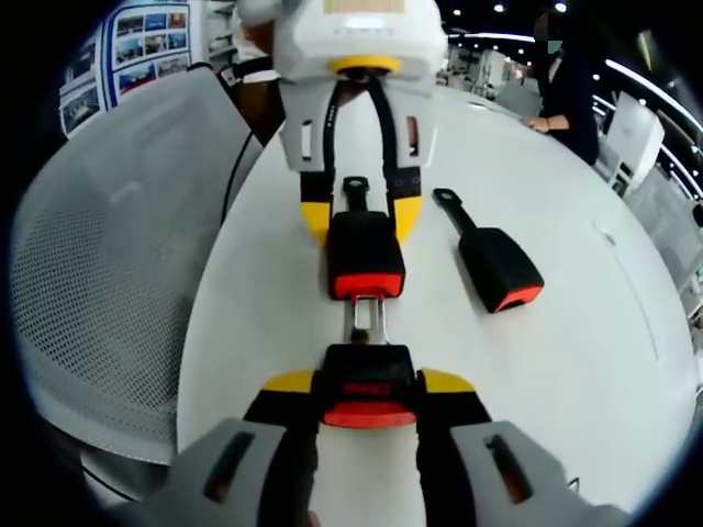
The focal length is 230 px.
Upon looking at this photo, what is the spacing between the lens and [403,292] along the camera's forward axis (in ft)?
0.547

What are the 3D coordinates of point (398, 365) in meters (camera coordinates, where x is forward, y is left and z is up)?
(0.114, -0.020, -0.050)

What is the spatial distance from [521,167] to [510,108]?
1301 mm

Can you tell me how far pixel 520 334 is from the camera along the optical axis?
14.5 cm

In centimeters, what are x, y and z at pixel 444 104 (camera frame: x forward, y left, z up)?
(62.2, -29.6, 57.6)

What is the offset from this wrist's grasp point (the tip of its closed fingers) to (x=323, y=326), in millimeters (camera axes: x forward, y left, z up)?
(24, 28, 24)

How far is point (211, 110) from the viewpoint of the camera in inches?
8.57

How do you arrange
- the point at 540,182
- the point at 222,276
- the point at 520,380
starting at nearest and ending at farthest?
the point at 520,380, the point at 222,276, the point at 540,182

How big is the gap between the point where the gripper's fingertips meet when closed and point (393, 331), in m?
0.037

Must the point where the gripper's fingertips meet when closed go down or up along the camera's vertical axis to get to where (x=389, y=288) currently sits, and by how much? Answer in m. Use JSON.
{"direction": "up", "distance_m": 0.050}

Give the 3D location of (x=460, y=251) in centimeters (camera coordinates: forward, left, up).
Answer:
(19.1, -8.9, 1.6)

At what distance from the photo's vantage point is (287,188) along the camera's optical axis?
9.74 inches

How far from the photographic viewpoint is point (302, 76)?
91mm

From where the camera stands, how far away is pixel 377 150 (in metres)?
0.313

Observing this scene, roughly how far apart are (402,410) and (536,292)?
0.447 ft

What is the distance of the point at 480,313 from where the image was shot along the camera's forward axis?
0.513ft

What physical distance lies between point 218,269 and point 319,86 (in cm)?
16.2

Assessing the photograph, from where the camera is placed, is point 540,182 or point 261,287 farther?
point 540,182

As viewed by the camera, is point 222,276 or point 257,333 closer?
point 257,333

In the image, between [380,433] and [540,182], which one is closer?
[380,433]

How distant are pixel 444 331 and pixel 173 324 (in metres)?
0.216

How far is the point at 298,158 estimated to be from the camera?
0.131 metres

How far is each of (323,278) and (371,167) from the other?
18.0cm

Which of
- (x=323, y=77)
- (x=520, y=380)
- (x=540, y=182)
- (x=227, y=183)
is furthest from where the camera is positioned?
(x=540, y=182)

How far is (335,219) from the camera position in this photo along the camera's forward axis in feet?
0.579

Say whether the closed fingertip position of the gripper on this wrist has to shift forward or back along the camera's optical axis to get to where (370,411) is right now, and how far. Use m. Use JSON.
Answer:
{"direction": "back", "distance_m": 0.027}

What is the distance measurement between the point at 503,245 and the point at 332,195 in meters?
0.140
